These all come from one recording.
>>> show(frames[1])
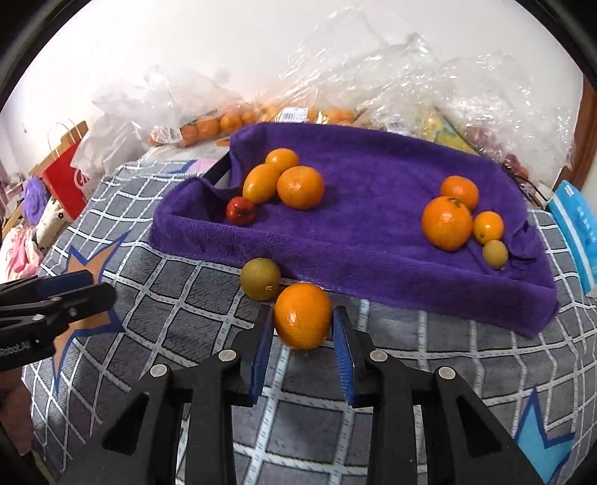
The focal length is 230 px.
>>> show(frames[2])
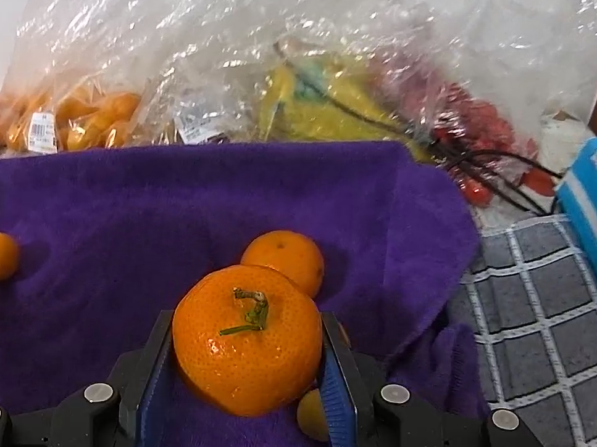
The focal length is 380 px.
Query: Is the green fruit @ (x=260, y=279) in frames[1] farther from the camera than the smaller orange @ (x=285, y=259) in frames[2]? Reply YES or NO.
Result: NO
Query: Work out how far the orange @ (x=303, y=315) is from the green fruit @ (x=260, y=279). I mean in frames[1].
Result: 43 mm
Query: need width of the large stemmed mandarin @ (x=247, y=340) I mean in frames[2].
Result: 40 mm
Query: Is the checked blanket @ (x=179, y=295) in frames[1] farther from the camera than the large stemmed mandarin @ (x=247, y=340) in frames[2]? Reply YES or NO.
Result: YES
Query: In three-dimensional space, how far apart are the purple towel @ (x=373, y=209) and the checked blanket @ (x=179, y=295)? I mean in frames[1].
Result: 177 mm
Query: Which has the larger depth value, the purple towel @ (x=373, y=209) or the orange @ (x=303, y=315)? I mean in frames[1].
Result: the purple towel
